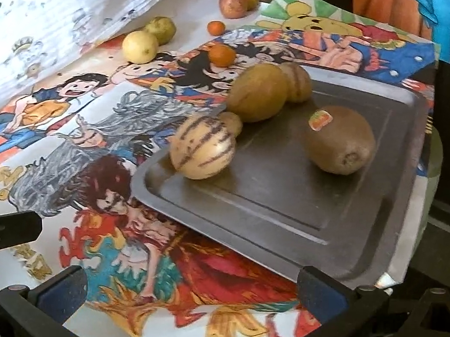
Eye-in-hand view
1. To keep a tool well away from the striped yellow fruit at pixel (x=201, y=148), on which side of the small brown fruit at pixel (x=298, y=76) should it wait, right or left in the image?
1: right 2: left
1
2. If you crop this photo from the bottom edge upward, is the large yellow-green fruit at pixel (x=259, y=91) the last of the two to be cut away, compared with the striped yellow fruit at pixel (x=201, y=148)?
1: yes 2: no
1
